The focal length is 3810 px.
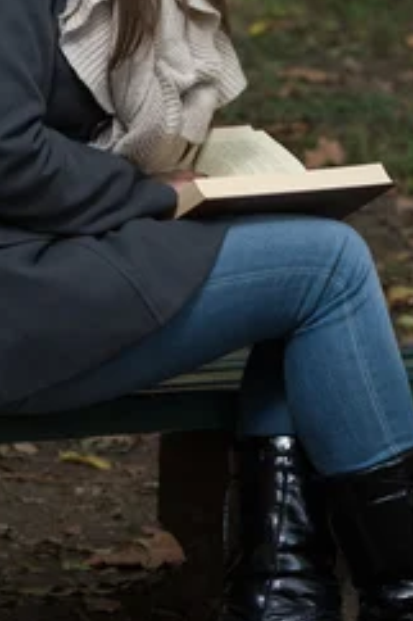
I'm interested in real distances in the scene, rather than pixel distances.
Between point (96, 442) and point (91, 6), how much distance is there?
10.1 ft

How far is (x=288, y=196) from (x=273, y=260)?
120mm

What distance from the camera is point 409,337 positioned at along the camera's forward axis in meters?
9.97

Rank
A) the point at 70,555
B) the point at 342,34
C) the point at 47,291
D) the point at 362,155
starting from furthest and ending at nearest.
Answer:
the point at 342,34 → the point at 362,155 → the point at 70,555 → the point at 47,291

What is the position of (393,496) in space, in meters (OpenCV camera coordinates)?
(0.31, 0.31, 6.34)

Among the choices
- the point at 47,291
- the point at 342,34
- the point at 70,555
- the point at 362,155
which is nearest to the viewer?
the point at 47,291

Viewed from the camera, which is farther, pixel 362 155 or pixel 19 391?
pixel 362 155

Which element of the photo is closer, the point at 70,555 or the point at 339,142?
the point at 70,555

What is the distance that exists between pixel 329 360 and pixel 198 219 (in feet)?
1.05

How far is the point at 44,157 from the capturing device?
5981 millimetres

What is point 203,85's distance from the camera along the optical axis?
256 inches

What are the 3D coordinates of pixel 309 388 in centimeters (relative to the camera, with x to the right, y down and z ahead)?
(17, 13, 629)

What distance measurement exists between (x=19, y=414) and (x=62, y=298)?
315 mm

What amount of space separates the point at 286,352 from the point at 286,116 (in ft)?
20.1

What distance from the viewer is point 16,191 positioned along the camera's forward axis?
5.96 metres

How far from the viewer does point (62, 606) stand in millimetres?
7497

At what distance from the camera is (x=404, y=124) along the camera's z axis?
41.0ft

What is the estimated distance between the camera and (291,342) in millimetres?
6324

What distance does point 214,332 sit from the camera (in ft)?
20.5

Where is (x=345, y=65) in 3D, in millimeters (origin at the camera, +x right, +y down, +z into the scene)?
(497, -878, 13662)

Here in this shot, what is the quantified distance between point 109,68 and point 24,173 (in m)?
0.38

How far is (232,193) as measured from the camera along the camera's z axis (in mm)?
6206

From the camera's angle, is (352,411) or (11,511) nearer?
(352,411)
